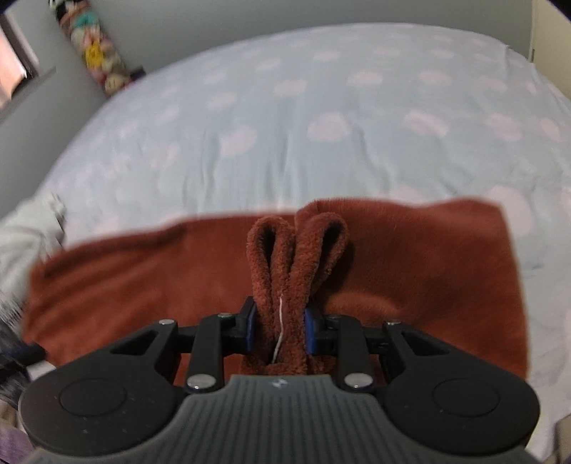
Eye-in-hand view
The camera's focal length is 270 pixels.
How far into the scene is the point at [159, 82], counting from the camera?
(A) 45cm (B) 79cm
(B)
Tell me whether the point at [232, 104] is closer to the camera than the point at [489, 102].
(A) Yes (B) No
(B)
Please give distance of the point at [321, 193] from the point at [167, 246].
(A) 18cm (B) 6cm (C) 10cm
(A)
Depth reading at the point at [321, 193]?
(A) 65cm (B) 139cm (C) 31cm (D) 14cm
(C)
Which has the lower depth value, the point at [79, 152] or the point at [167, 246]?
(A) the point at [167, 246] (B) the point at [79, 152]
(A)
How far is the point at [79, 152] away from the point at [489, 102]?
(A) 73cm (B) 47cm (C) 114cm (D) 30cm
(C)
